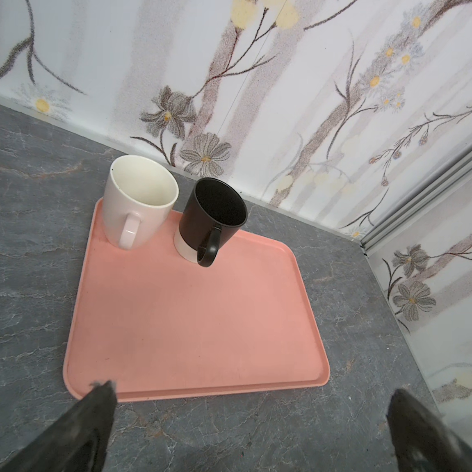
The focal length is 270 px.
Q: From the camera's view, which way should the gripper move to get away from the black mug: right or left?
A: right
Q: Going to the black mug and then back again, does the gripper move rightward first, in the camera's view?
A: no
